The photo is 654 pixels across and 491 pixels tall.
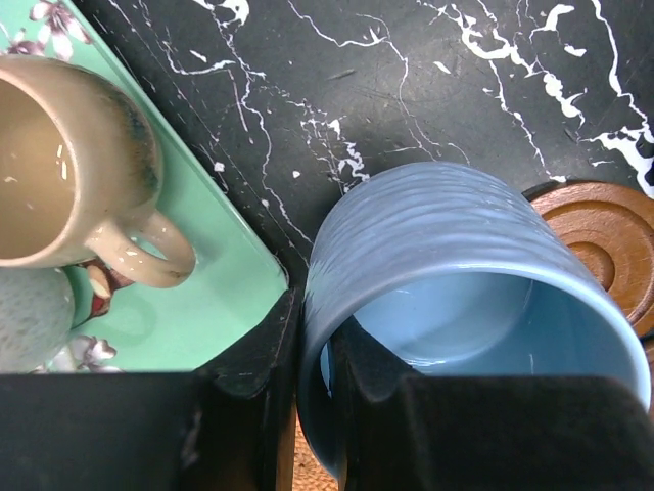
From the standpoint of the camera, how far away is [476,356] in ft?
0.52

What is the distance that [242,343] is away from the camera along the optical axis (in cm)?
9.3

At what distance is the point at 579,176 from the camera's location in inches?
9.01

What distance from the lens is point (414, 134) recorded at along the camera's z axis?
0.23 meters

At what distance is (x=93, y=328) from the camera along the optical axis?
285mm

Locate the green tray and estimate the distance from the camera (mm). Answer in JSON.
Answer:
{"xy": [225, 298], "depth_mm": 269}

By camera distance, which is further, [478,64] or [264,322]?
[478,64]

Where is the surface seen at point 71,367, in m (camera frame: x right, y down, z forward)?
(-0.166, 0.080, 0.265)

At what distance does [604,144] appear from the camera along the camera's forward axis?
8.78 inches

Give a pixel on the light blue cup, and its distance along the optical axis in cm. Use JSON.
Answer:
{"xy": [450, 234], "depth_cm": 10.1}

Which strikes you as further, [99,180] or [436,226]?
[99,180]

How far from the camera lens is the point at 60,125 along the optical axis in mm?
159

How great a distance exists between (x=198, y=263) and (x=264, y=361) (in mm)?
195

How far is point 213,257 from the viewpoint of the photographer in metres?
0.26

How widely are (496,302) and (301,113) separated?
0.498ft

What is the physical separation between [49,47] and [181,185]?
4.39 inches

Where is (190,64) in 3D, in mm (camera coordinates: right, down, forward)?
(-76, -108, 236)

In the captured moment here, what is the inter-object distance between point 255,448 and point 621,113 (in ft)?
0.86

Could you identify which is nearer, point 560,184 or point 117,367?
point 560,184
